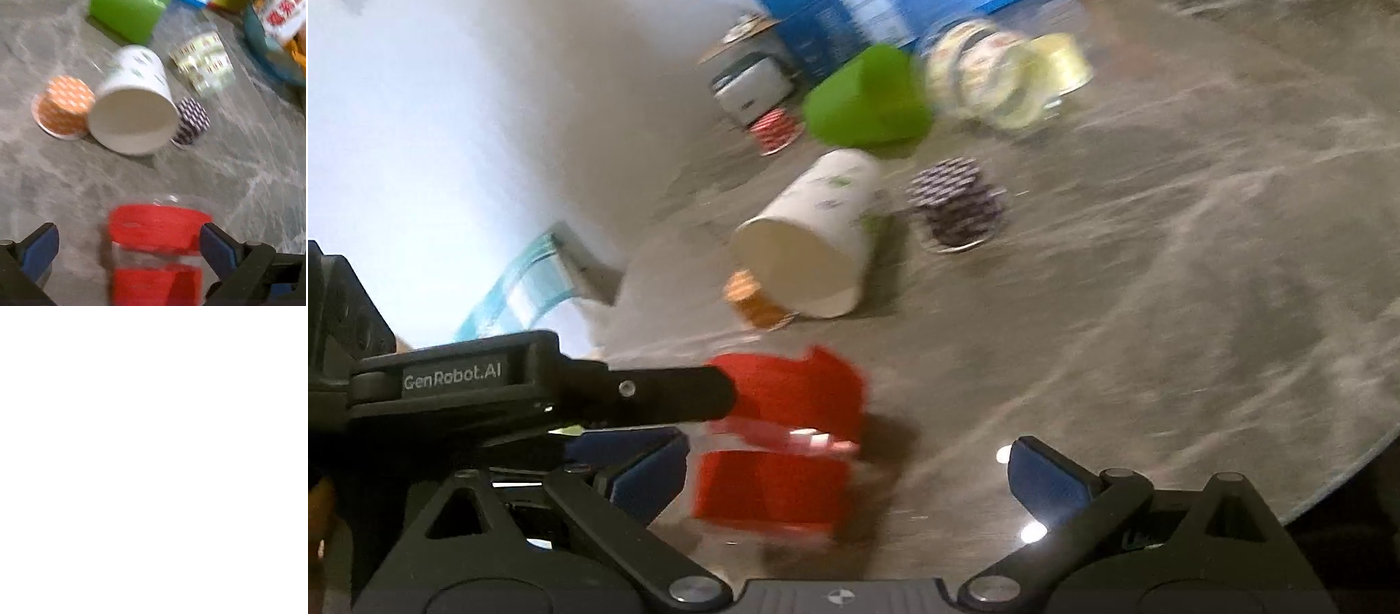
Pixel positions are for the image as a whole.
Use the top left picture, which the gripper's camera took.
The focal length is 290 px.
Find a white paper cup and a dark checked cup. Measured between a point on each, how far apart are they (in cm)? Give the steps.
White paper cup: pixel (134, 104), depth ≈ 20.7 cm
Dark checked cup: pixel (191, 121), depth ≈ 26.9 cm
Gap in the image plane ≈ 5.6 cm
Depth gap = 26.9 - 20.7 = 6.2 cm
Straight-line distance = √(gap in the image plane² + depth gap²) = √(5.6² + 6.2²) = 8.4 cm
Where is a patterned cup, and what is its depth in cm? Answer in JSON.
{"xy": [141, 74], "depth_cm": 20.9}
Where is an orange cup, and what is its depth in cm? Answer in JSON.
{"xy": [63, 106], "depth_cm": 20.4}
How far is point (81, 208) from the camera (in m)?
0.207
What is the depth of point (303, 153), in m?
0.455
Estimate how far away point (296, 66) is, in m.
0.456
